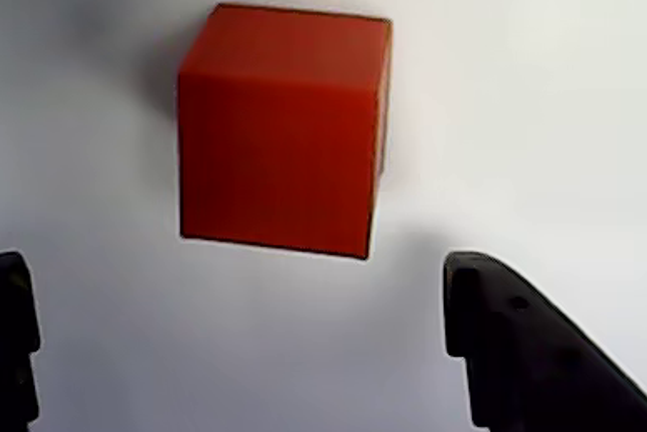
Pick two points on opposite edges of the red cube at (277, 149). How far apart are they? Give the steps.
Real span ≈ 2.3 cm
Endpoints: (268, 243), (291, 11)
Apparent span = sqrt((291 - 268)^2 + (243 - 11)^2) = 233 px
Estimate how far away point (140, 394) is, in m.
0.123
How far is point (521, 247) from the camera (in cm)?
10.3
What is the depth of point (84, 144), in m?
0.106
